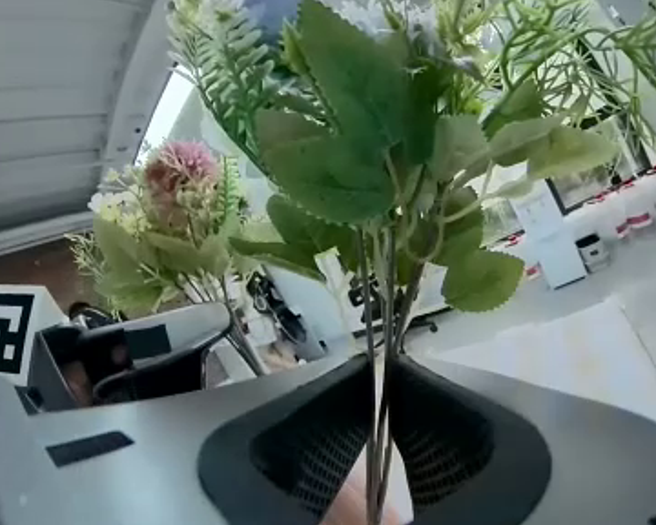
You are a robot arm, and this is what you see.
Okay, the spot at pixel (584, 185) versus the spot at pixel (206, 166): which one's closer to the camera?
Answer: the spot at pixel (206, 166)
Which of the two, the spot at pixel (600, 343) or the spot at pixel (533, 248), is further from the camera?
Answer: the spot at pixel (533, 248)
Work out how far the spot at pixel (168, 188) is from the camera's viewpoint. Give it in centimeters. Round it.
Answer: 22 cm
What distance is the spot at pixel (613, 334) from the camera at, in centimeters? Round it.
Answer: 22 cm
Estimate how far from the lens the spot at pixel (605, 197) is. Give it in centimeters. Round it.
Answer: 136 cm
